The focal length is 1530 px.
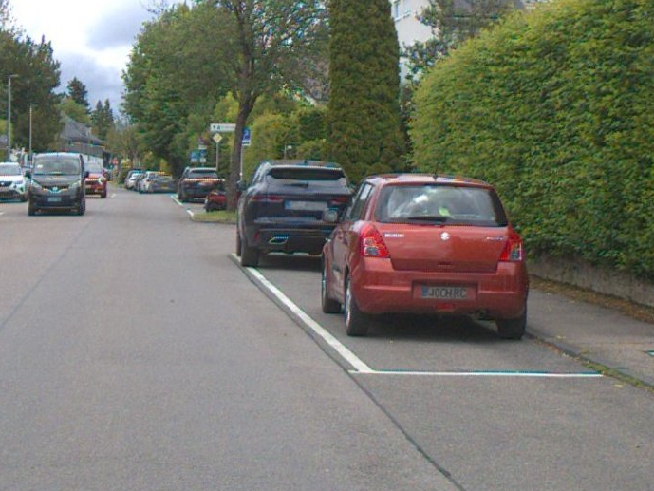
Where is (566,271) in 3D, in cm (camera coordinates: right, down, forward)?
(312, 31, 2054)

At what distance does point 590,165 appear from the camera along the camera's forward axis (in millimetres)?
17450

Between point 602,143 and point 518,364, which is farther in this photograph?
point 602,143

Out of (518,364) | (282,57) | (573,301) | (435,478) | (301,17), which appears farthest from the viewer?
(301,17)

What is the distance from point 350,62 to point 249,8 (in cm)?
401

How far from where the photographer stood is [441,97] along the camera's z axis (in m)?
25.6

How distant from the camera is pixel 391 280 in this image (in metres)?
14.2

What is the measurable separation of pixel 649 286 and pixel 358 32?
25812 mm

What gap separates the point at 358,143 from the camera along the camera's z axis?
42319 millimetres

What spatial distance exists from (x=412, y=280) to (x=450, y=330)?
4.13ft

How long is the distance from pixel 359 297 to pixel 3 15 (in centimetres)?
3369

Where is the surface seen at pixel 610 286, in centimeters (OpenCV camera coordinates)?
(343, 46, 1902)

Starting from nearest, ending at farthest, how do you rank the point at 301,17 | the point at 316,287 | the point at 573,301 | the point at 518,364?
1. the point at 518,364
2. the point at 573,301
3. the point at 316,287
4. the point at 301,17

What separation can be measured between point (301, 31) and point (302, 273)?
23.8 metres

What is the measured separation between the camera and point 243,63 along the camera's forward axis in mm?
49260

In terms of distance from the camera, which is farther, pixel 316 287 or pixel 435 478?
pixel 316 287

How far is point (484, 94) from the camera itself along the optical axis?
22179 mm

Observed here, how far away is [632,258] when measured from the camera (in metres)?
16.6

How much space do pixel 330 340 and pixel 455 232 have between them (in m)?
1.49

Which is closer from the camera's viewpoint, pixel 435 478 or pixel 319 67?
pixel 435 478

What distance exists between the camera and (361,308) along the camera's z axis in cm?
1435

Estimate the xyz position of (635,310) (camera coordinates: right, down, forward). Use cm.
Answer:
(328, 64, 1674)

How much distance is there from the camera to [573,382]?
11.7 m
